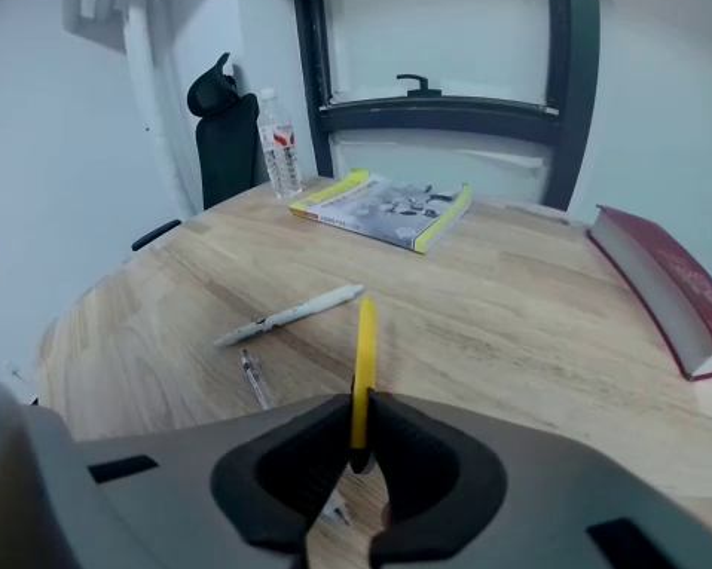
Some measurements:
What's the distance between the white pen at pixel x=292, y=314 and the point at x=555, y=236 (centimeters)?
38 cm
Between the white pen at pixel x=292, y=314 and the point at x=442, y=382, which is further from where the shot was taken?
The white pen at pixel x=292, y=314
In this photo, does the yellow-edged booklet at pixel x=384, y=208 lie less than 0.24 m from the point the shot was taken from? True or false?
False
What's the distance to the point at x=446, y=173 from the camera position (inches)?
29 in
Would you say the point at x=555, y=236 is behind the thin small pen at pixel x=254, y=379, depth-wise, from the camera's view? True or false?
True
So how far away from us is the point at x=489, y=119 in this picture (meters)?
0.51 m
